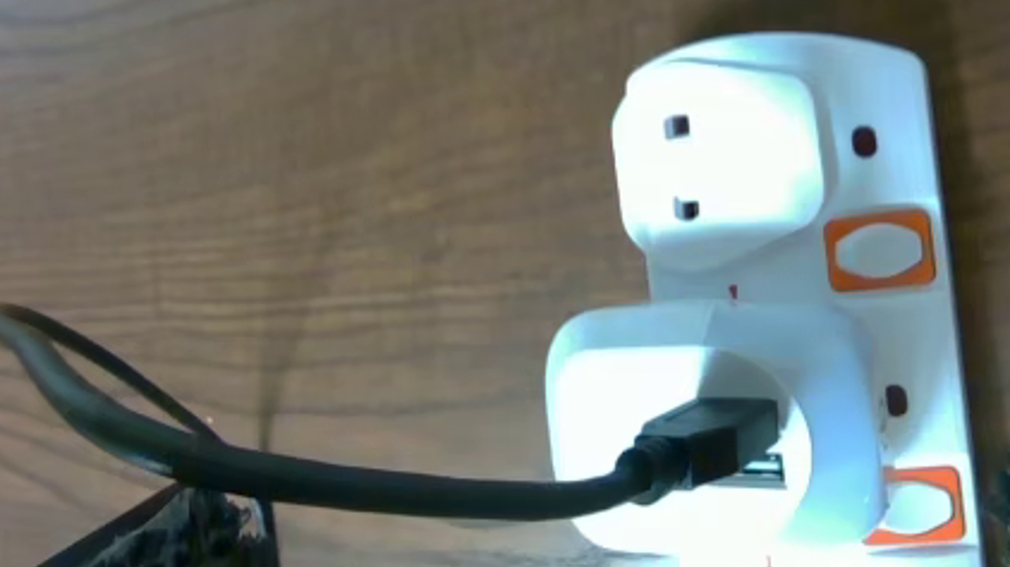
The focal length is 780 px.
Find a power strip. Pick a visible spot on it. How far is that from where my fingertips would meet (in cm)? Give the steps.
Where the fingertips would meet: at (594, 513), depth: about 9.5 cm
Power strip: at (781, 199), depth: about 16.4 cm
Forward = object depth - fingertip depth = 16.4 - 9.5 = 6.9 cm
Right of the fingertips: about 3.9 cm
Down from the fingertips: about -4.1 cm
Distance = sqrt(forward^2 + right^2 + down^2) = sqrt(6.9^2 + 3.9^2 + (-4.1)^2) = 8.9 cm
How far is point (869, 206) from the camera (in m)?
0.16
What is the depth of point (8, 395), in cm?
36.1
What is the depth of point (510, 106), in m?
0.23
